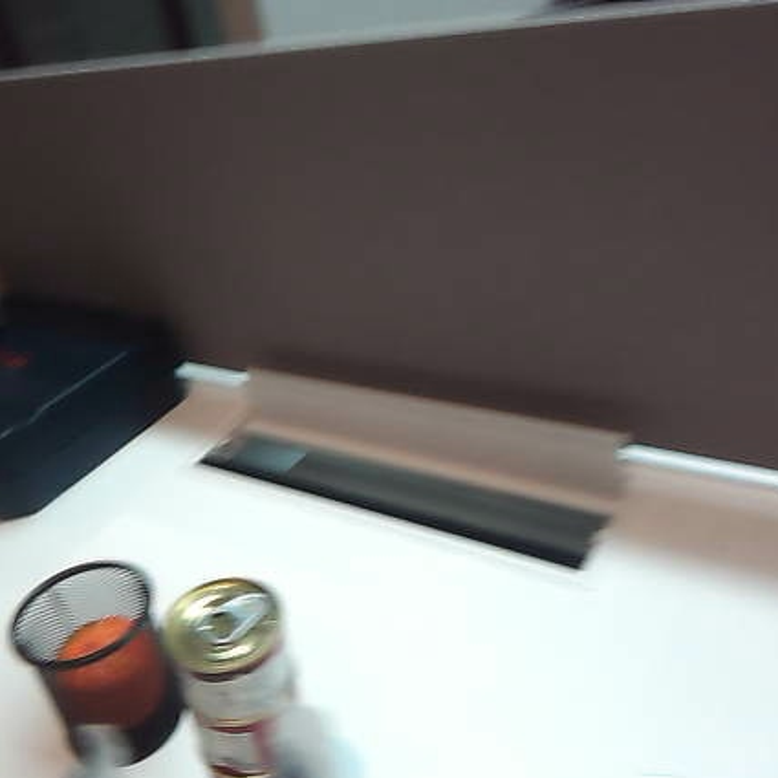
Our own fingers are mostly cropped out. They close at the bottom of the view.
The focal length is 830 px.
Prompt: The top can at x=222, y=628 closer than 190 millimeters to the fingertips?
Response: No

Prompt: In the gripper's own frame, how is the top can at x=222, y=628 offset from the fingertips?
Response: 17 millimeters left; 182 millimeters down; 206 millimeters forward

